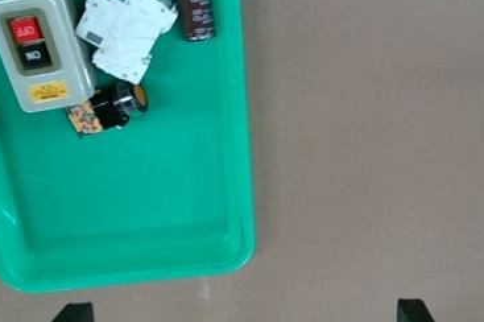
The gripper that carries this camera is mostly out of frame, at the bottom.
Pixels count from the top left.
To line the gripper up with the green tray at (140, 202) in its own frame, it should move 13.9 cm left and 6.1 cm down.
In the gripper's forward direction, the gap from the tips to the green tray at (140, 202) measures 37.0 cm.
